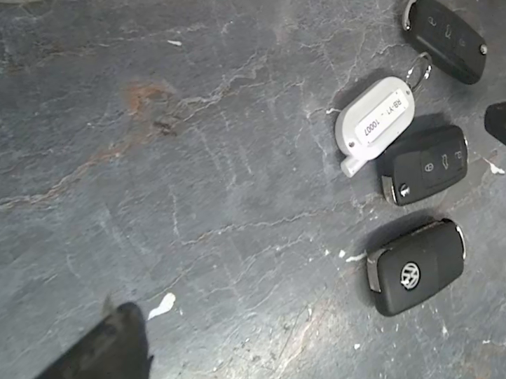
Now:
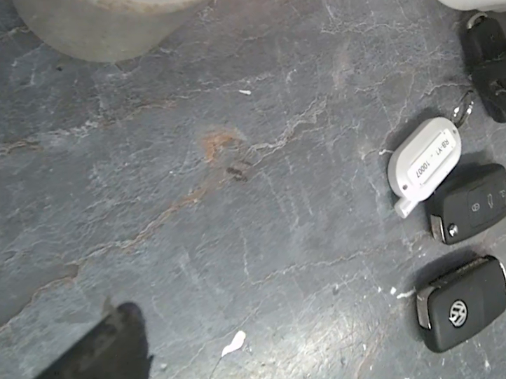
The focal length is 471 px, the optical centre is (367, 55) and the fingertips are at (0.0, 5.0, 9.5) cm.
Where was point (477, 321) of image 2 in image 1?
[431, 284]
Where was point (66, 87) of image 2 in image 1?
out of view
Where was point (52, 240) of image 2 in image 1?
out of view
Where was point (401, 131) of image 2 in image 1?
[351, 90]
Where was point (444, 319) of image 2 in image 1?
[395, 282]
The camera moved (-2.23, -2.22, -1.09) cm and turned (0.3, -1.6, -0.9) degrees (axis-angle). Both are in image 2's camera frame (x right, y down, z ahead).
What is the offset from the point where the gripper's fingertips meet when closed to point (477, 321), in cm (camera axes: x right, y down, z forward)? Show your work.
Same point in image 1: (431, 284)
Lens distortion: small
Without the rotation = (431, 284) rotated by (-0.3, 1.6, 0.9) degrees = (441, 289)
Disparity in x = 441 − 477 = -36 px
Pixels from centre = 441 − 367 = 74 px
Depth = (focal length × move right − pixels from centre × move ahead) ÷ disparity = (471 × (-2.23) − 74 × (-1.09)) ÷ (-36) = (-1050.33 − (-80.66)) ÷ (-36) = -969.67 ÷ (-36) = 26.9 cm
Right of the camera ≈ 6.3 cm
Down from the camera ≈ 14.2 cm
From the fingertips = (right, down, depth) − fingertips = (6.3, 14.2, 26.9) − (0.0, 5.0, 9.5) = (6.3, 9.2, 17.4) cm
Would closing now pinch that exact spot? no
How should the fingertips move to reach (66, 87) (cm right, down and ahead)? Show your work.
Same point in image 1: out of view, so can't triangulate
Depth ≈ 18.6 cm
Right of the camera = (x − centre x) × depth ÷ focal length = (66 − 367) × 18.6 ÷ 471 = -11.9 cm
Down from the camera = (y − centre y) × depth ÷ focal length = (87 − 55) × 18.6 ÷ 471 = 1.3 cm
From the fingertips = (right, down, depth) − fingertips = (-11.9, 1.3, 18.6) − (0.0, 5.0, 9.5) = (-11.9, -3.7, 9.1) cm
Would closing now pinch that exact spot? no
